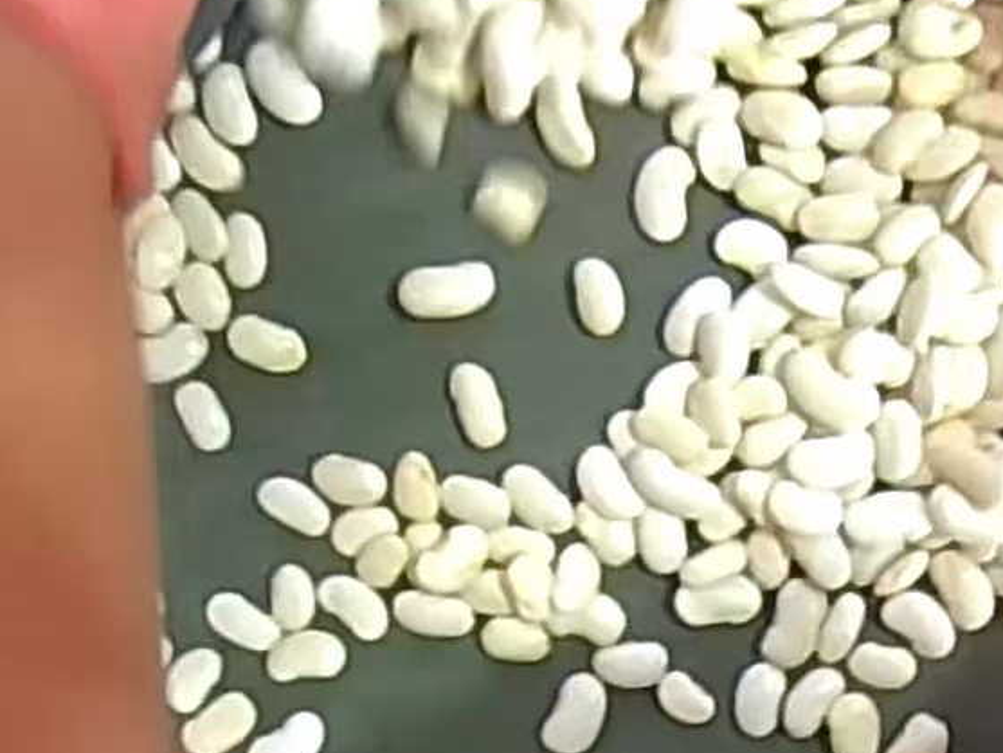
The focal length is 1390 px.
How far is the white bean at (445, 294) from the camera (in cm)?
36.5
